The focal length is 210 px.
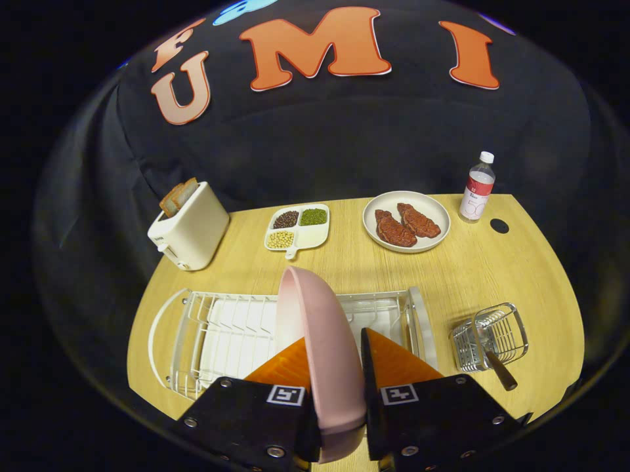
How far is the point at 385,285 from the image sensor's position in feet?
1.14

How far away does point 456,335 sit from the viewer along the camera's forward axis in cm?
23.0

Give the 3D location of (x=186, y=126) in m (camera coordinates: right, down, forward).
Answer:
(-0.416, -0.390, 0.495)

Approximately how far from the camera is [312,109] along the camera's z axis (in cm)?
43.9

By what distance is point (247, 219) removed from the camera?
575mm

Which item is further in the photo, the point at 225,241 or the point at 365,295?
the point at 225,241

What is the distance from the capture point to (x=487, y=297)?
10.67 inches

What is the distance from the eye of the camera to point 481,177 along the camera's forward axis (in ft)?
1.05

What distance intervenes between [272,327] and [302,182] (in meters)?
0.47

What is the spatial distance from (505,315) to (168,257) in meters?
0.64

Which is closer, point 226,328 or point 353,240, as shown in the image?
point 226,328

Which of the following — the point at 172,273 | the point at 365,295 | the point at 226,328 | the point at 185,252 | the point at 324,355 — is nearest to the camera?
the point at 324,355

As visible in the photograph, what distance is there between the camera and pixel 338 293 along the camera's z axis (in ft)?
1.16

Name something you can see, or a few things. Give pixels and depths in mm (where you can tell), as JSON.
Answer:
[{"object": "water bottle", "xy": [478, 187]}, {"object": "pink plate", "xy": [317, 328], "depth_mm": 96}, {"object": "white wire dish rack", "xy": [225, 331]}, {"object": "small wire basket", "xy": [493, 335]}, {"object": "spoon", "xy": [495, 364]}, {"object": "white toaster", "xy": [190, 226], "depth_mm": 415}]

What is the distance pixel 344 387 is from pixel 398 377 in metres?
0.03

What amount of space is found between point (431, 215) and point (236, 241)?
1.556 ft

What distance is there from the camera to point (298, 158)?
562 millimetres

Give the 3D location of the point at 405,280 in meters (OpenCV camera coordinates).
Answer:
(0.156, 0.090, 0.343)
